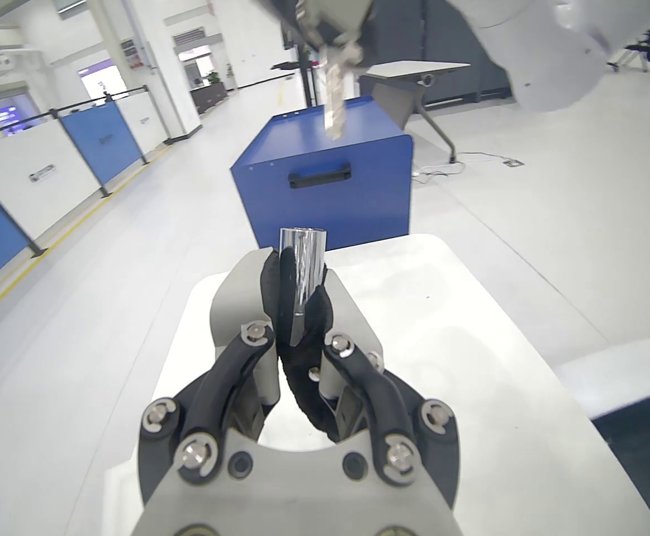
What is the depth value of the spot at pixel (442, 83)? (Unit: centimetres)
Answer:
The camera is 369.9 centimetres from the spot at pixel (442, 83).
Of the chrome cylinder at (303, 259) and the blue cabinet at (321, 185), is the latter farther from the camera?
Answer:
yes
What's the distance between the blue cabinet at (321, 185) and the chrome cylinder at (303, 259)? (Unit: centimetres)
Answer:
Approximately 55.2 centimetres.
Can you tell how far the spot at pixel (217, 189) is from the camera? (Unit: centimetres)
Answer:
It's about 281.9 centimetres away.
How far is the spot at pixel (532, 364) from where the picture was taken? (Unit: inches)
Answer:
Looks like 14.9 inches.
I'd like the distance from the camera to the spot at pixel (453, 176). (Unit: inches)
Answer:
The spot at pixel (453, 176) sits about 89.3 inches away.
